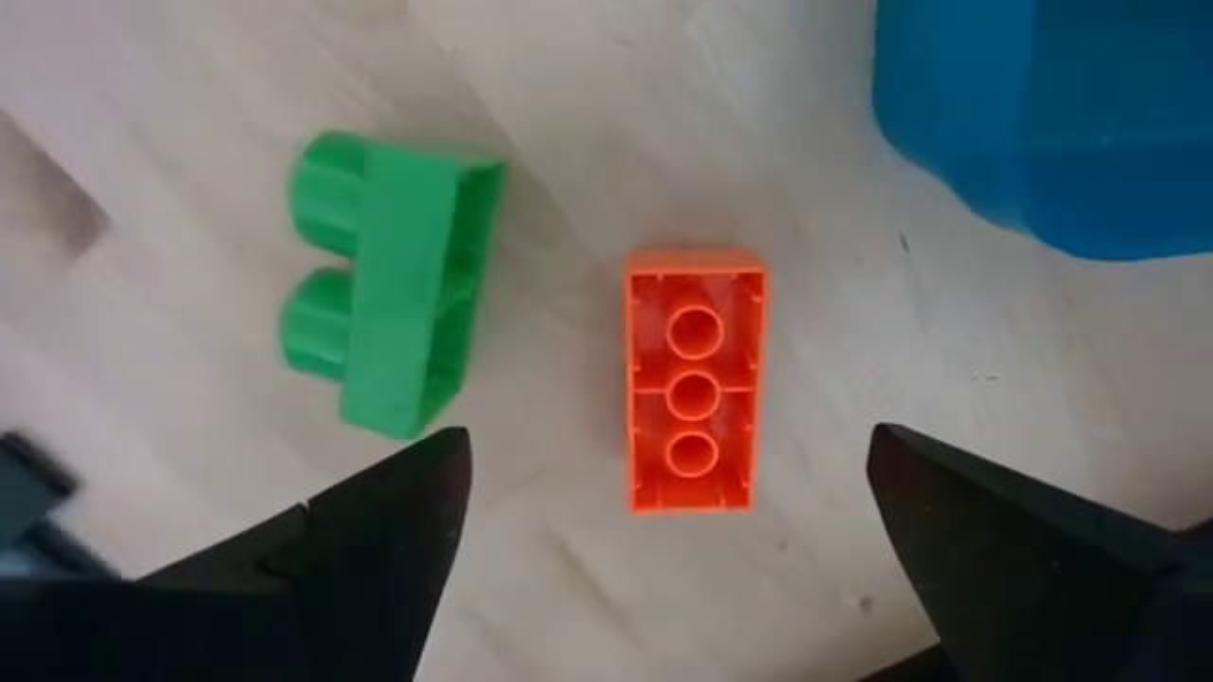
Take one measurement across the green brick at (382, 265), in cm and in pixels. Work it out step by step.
Physical size ~ 6.5 cm
Edge pixels: (356, 425), (403, 144)
Size in pixels = sqrt((403 - 356)**2 + (425 - 144)**2) = 285 px
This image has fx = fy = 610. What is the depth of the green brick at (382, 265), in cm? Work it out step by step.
Depth = focal length * physical size / size in pixels = 610 * 6.5 / 285 = 13.9 cm
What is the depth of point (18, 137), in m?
0.148
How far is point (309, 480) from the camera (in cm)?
18.5
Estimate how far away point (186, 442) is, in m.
0.180
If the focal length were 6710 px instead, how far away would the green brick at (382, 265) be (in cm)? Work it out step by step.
Depth = focal length * physical size / size in pixels = 6710 * 6.5 / 285 = 153.0 cm
